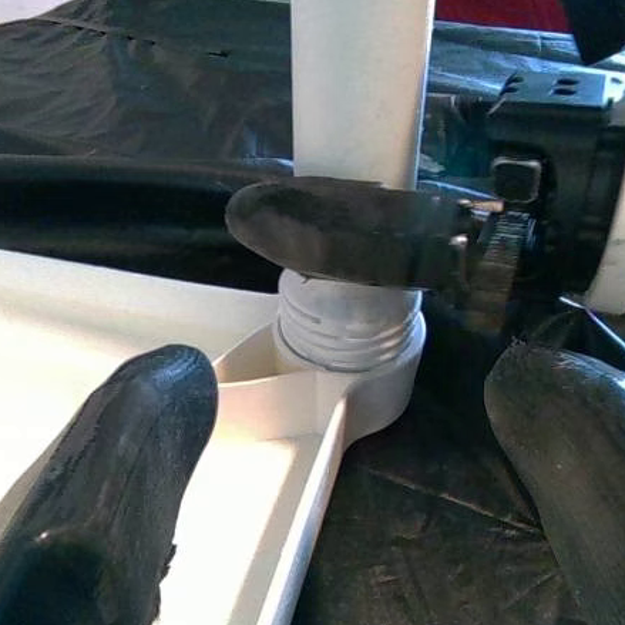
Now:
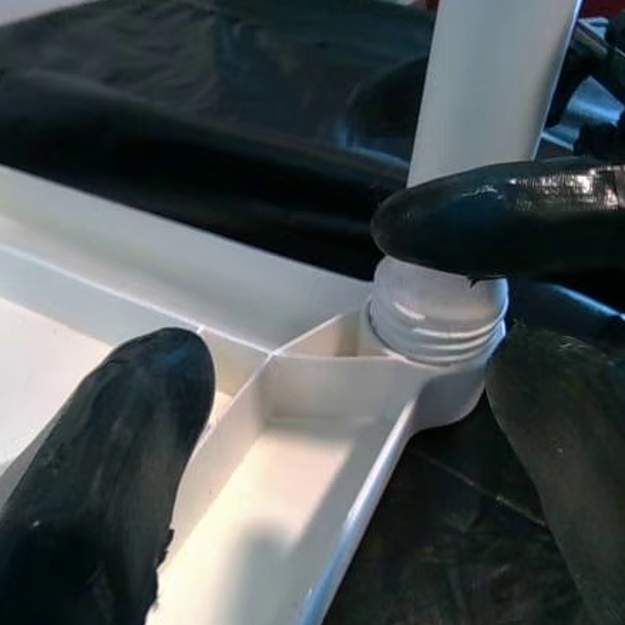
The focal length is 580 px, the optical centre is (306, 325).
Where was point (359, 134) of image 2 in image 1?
[270, 142]
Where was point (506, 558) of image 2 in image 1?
[459, 559]
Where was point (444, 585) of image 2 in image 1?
[400, 599]
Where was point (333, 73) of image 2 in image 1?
[234, 81]
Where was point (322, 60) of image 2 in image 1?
[222, 69]
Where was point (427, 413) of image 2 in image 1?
[357, 422]
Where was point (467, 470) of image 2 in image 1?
[410, 473]
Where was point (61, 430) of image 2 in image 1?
on the gripper
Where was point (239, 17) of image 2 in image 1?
[133, 35]
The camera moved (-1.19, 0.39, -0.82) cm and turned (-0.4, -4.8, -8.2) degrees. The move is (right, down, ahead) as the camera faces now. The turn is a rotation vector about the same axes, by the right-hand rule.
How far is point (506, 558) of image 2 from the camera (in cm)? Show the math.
In image 1: (459, 559)
Lens distortion: small
Without the rotation = (459, 559) rotated by (0.4, 4.8, 8.2) degrees = (476, 583)
Disparity in x = 476 - 506 = -30 px
Pixels from centre = 476 - 306 = 170 px
Depth = (focal length * move right - pixels from centre * move ahead) / disparity = (580 * (-1.19) - 170 * (-0.82)) / (-30) = (-690.2 - (-139.4)) / (-30) = -550.8 / (-30) = 18.4 cm
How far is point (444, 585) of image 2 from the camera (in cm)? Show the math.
In image 1: (400, 599)
Lens distortion: small
Without the rotation = (400, 599) rotated by (0.4, 4.8, 8.2) degrees = (410, 612)
Disparity in x = 410 - 444 = -34 px
Pixels from centre = 410 - 306 = 104 px
Depth = (focal length * move right - pixels from centre * move ahead) / disparity = (580 * (-1.19) - 104 * (-0.82)) / (-34) = (-690.2 - (-85.28)) / (-34) = -604.92 / (-34) = 17.8 cm
